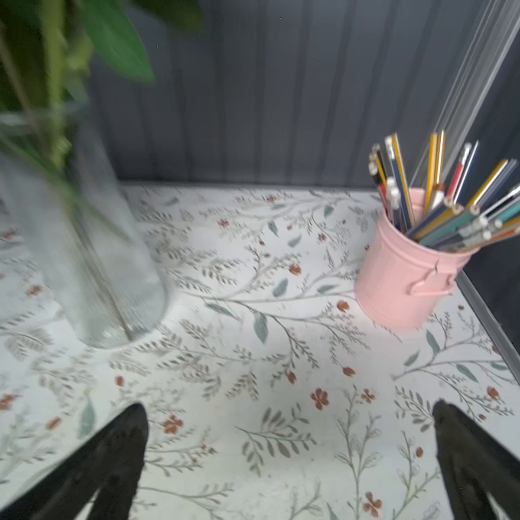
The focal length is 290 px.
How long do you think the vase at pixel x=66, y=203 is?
0.193 meters
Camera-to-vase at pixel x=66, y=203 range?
0.197 meters
